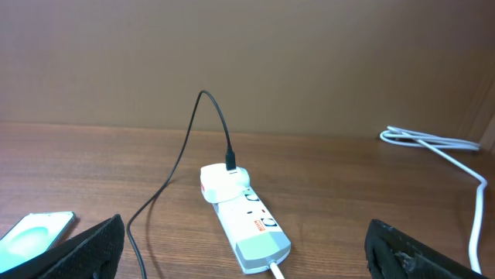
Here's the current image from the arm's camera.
Align with the phone: left or right?
left

Compute the distance along the gripper's forward axis from the finger tips to the phone. Use meters. No need to be exact. Leave out the unit.
0.16

In the camera on the hand, the phone is how much up or down from the gripper center line, in meters? No need to be exact. Leave out the unit. Use signs: + is up.
-0.17

